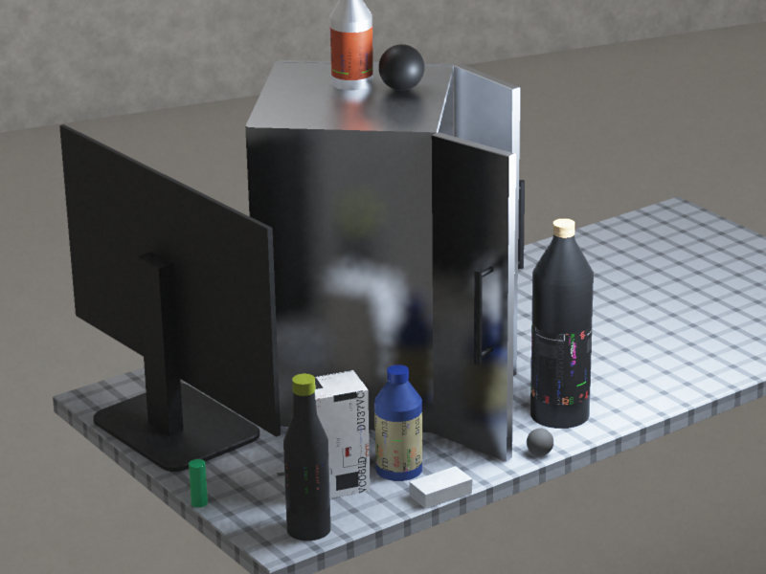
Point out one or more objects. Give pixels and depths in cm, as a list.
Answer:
- block (440, 487): 303.4 cm
- cylinder (198, 483): 302.4 cm

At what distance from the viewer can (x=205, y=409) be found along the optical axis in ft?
10.745

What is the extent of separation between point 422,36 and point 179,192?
12.380ft

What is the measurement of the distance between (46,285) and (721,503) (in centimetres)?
185.9

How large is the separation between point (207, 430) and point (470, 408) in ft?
1.284

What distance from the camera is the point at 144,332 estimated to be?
3173 millimetres

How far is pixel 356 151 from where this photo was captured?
9.985ft

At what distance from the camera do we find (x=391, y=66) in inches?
123.27

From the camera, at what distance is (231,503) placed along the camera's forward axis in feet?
10.004

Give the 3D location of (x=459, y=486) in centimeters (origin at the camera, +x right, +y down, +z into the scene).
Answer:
(10.6, 27.7, 304.6)

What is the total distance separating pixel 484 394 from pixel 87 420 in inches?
23.82

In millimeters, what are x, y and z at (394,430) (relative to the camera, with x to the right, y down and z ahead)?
(17, 200, 3062)

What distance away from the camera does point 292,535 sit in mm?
2965

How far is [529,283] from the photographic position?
3.677 m

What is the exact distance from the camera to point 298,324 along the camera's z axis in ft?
10.401

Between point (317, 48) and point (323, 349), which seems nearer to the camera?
point (323, 349)

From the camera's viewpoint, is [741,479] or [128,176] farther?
[741,479]

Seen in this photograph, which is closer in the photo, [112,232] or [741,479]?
[112,232]
